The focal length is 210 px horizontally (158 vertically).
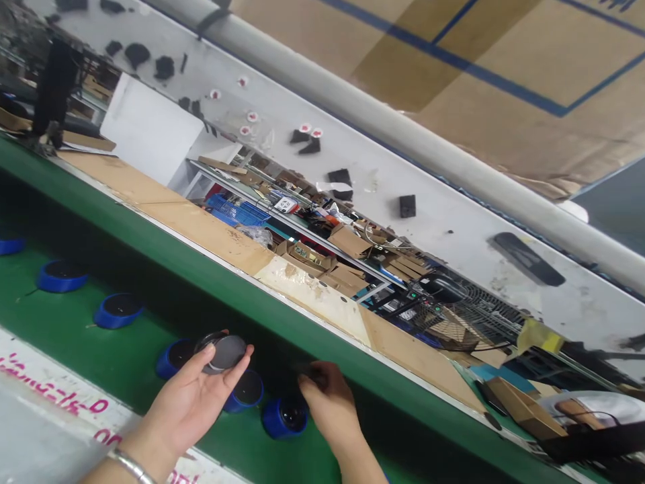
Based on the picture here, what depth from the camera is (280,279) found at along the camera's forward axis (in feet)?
2.441

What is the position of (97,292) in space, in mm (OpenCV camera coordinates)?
(-396, 121, 296)

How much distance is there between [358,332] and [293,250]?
132.8cm

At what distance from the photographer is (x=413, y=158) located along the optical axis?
115mm

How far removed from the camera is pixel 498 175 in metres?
0.117

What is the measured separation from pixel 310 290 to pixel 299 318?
0.215 meters

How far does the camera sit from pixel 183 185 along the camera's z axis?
1.941 meters

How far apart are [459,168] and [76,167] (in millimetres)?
999

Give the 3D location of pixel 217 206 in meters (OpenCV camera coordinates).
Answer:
(-1.252, -0.563, 2.292)

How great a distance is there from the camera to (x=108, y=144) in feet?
2.459

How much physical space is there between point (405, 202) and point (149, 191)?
3.111 feet

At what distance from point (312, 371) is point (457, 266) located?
402mm

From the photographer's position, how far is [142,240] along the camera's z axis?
0.469 meters

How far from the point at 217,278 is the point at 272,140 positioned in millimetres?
540

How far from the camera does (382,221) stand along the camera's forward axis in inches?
4.99

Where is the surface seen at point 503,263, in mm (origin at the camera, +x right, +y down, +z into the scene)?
(92, 15, 134)

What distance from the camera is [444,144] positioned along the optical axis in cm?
11.2

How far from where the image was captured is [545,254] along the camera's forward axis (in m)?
0.132
